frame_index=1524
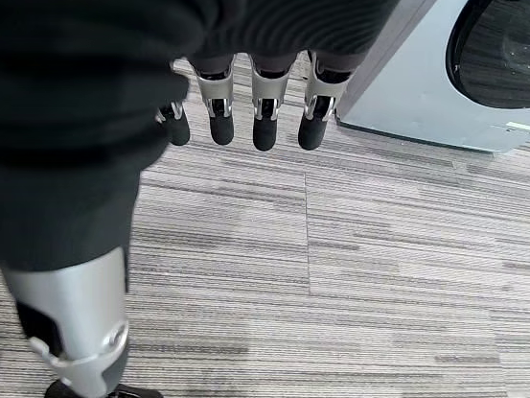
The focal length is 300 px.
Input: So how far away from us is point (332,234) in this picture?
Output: 719 millimeters.
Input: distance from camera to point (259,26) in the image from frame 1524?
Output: 80 millimeters.
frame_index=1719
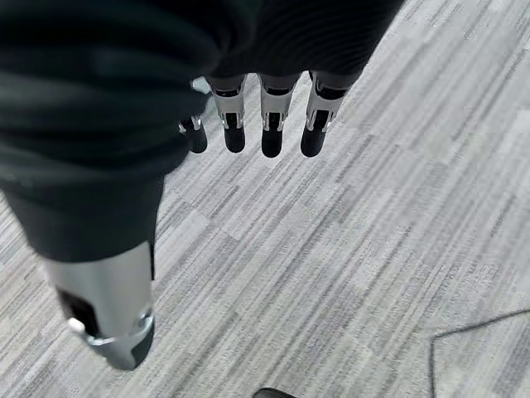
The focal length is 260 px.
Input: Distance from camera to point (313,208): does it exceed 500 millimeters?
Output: Yes.
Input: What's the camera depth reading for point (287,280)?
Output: 657 millimeters.
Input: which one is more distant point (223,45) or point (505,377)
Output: Point (505,377).
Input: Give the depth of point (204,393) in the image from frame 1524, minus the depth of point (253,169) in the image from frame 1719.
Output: -277 millimeters.
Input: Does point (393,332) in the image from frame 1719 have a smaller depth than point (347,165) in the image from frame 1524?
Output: Yes.
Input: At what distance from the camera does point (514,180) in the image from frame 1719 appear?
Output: 628 millimeters.
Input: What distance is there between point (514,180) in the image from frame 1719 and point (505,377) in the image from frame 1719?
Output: 448 millimeters.
